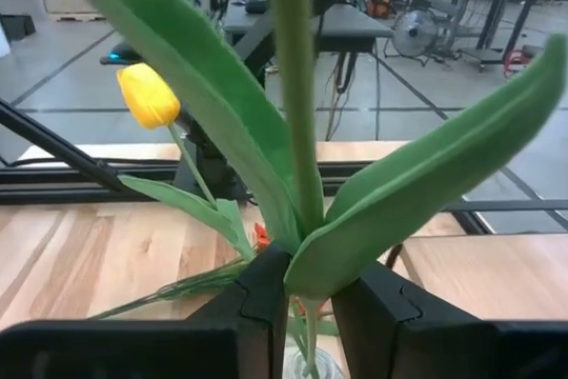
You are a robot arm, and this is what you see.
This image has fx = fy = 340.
1. fingertips to the broad green leaf at (392,196) under 2.9 inches? Reply YES or NO.
YES
2. What's the along-axis gap between the gripper tips and the wide green leaf at (219,219), in inches? Number only.
5.3
3. left/right distance from the fingertips to the wide green leaf at (219,219)
Use inches. Number only. Use signs: + is left.
2.1
